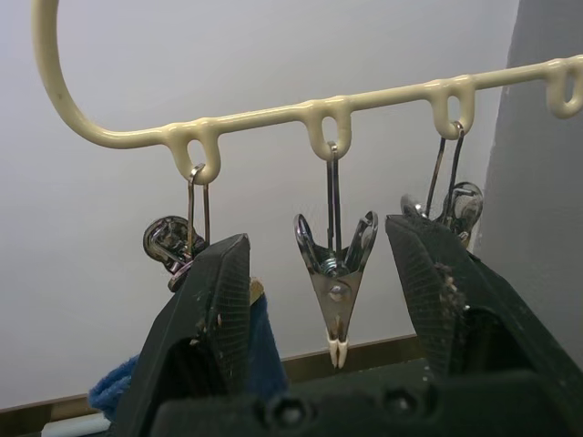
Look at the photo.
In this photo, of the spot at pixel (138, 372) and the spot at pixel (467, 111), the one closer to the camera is the spot at pixel (138, 372).
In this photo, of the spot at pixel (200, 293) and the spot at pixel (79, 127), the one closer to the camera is the spot at pixel (200, 293).
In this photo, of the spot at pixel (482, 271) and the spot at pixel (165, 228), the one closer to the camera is the spot at pixel (482, 271).
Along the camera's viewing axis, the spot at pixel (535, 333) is 62 millimeters out.
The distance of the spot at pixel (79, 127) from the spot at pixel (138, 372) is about 110 millimeters.
